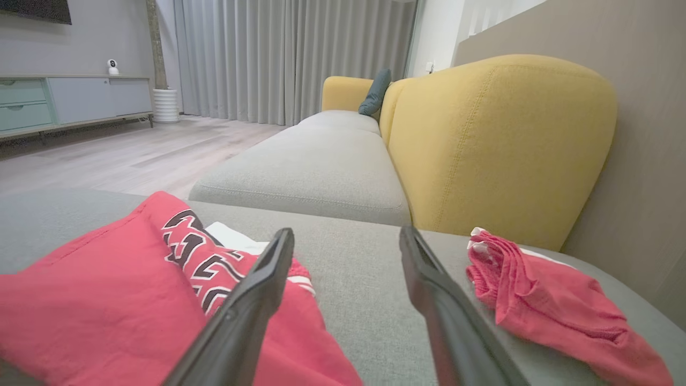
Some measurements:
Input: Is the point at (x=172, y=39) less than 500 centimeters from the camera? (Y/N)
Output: Y.
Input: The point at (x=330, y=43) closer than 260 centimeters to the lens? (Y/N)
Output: N.
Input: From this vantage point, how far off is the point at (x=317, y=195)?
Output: 63.4 centimeters.
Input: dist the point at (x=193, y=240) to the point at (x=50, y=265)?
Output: 15.9 centimeters.
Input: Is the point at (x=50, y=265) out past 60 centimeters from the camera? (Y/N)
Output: N.
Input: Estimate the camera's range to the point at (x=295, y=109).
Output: 370.1 centimeters.
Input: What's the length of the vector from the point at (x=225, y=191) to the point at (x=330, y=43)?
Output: 344.7 centimeters.
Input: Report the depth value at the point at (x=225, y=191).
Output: 63.0 centimeters.
